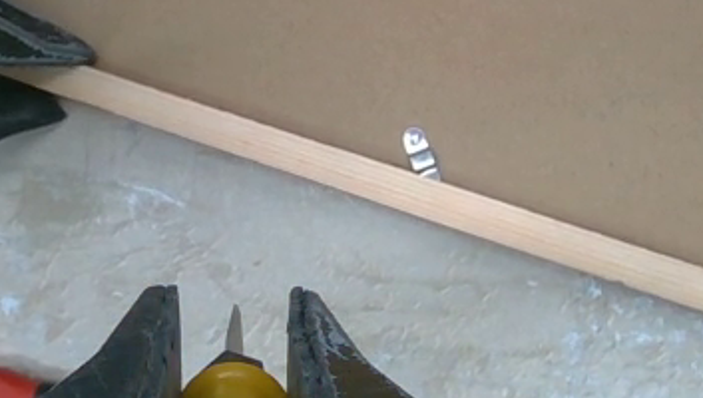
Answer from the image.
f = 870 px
what depth is the spot at pixel x=102, y=56 at
Reply in plain English.
As far as I can tell, the spot at pixel x=102, y=56 is 33.2 cm from the camera.
How distant is the spot at pixel x=576, y=379 from the spot at pixel x=102, y=56? Reply in plain English.
The spot at pixel x=102, y=56 and the spot at pixel x=576, y=379 are 21.5 cm apart.
Find the distance between the spot at pixel x=632, y=96 and the camera. Reply in plain English.
The depth of the spot at pixel x=632, y=96 is 31.3 cm.
How far back from the lens is the spot at pixel x=594, y=66? Reply in plain English.
The range from the camera to the spot at pixel x=594, y=66 is 31.5 cm.
the depth at the spot at pixel x=576, y=379? Reply in plain English.
The distance from the camera to the spot at pixel x=576, y=379 is 32.1 cm.
Need depth of the spot at pixel x=142, y=36 from the camera. Reply in plain English.
From the lens, the spot at pixel x=142, y=36 is about 33.0 cm away.
Compute the depth of the spot at pixel x=698, y=337 in camera coordinates. Reply in plain English.
The distance from the camera to the spot at pixel x=698, y=337 comes out to 31.8 cm.
What is the distance between the spot at pixel x=632, y=96 and the spot at pixel x=698, y=337, measured point to point? Reply in plain English.
A string stretched from the spot at pixel x=632, y=96 to the spot at pixel x=698, y=337 would measure 8.7 cm.
